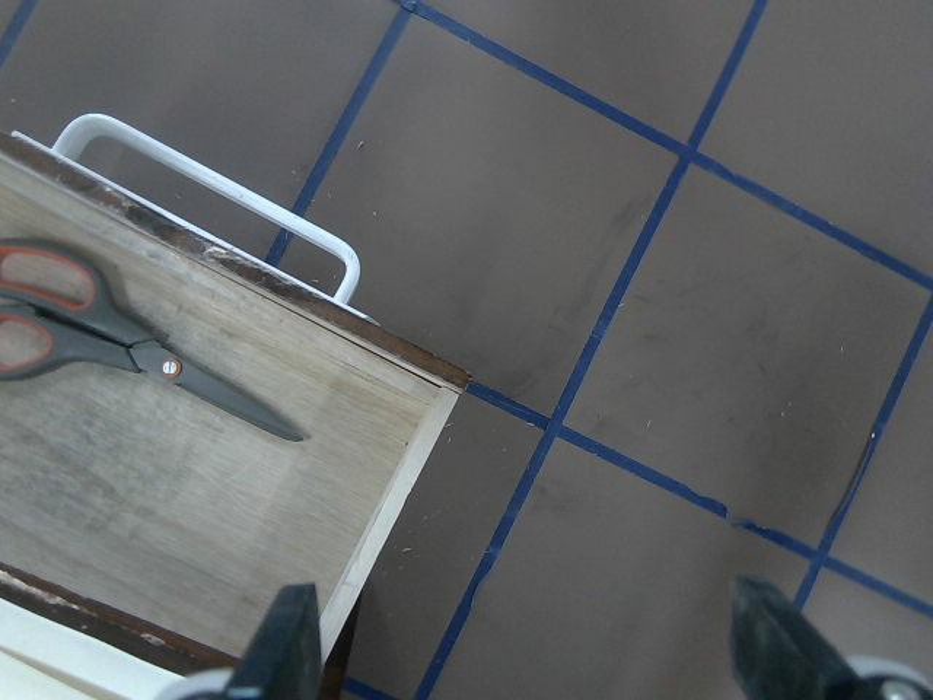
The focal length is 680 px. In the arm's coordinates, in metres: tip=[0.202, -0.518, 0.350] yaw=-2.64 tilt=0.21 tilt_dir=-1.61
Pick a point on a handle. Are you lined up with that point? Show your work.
Handle: pixel (89, 127)
Going straight down, the gripper lands at: (441, 463)
Offset right in the image ≈ -0.186 m
Offset up in the image ≈ 0.190 m
Image right, in the arm's axes = (cos(yaw), sin(yaw)) = (cos(-2.64), sin(-2.64)) = (-0.877, -0.481)
Image up, in the arm's axes = (-sin(yaw), cos(yaw)) = (0.481, -0.877)
Move = offset right × image right + offset up × image up = -0.186 × (-0.877, -0.481) + 0.190 × (0.481, -0.877) = (0.255, -0.077) m
Target = tip + move = (0.202, -0.518) + (0.255, -0.077) = (0.457, -0.595) m
Distance to move = √(0.255² + (-0.077)²) = 0.266 m
Lined up (within 0.02 m)? 0.266 ≥ 0.02, so no
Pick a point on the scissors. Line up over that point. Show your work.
Scissors: pixel (66, 321)
Going straight down, the gripper lands at: (441, 463)
Offset right in the image ≈ -0.209 m
Offset up in the image ≈ 0.094 m
Image right, in the arm's axes = (cos(yaw), sin(yaw)) = (cos(-2.64), sin(-2.64)) = (-0.877, -0.481)
Image up, in the arm's axes = (-sin(yaw), cos(yaw)) = (0.481, -0.877)
Move = offset right × image right + offset up × image up = -0.209 × (-0.877, -0.481) + 0.094 × (0.481, -0.877) = (0.229, 0.018) m
Target = tip + move = (0.202, -0.518) + (0.229, 0.018) = (0.431, -0.500) m
Distance to move = √(0.229² + 0.018²) = 0.230 m
Lined up before moving (within 0.02 m)? 0.230 ≥ 0.02, so no
